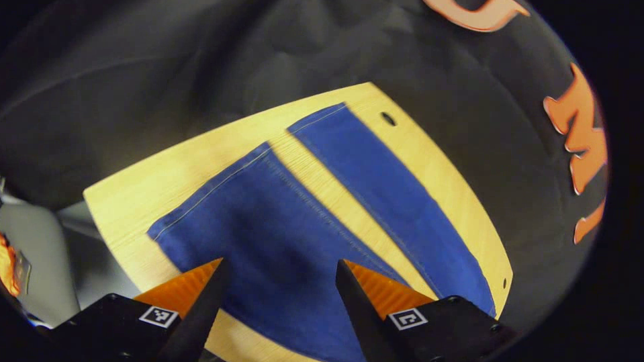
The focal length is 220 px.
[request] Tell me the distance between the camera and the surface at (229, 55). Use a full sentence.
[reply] From the viewpoint of this photo, the surface at (229, 55) is 599 mm away.
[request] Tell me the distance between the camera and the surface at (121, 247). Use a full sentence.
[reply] From the viewpoint of this photo, the surface at (121, 247) is 141 mm away.
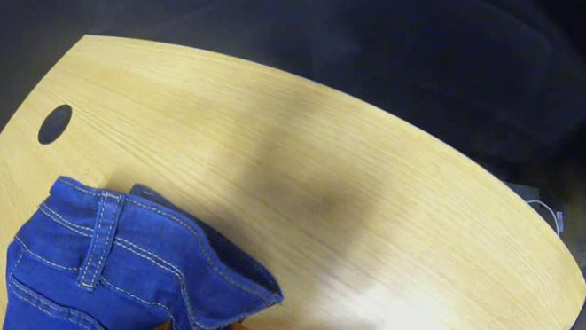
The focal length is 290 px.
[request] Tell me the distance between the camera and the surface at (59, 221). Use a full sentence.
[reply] From the viewpoint of this photo, the surface at (59, 221) is 139 mm away.
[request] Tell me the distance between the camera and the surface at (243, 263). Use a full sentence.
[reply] From the viewpoint of this photo, the surface at (243, 263) is 151 mm away.
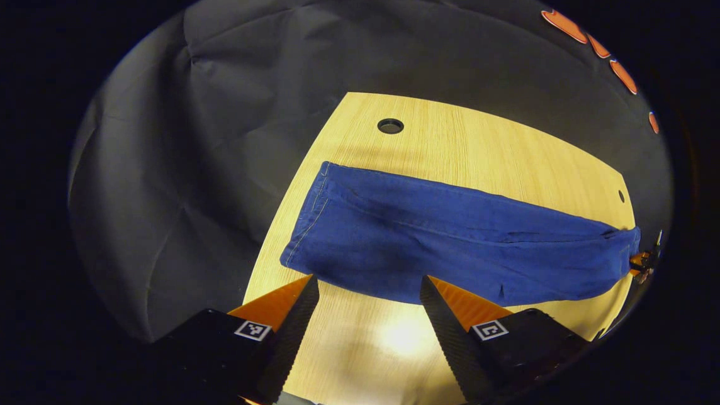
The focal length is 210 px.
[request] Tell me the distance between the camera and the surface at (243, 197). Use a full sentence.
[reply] From the viewpoint of this photo, the surface at (243, 197) is 698 mm away.
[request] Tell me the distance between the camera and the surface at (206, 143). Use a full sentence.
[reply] From the viewpoint of this photo, the surface at (206, 143) is 477 mm away.
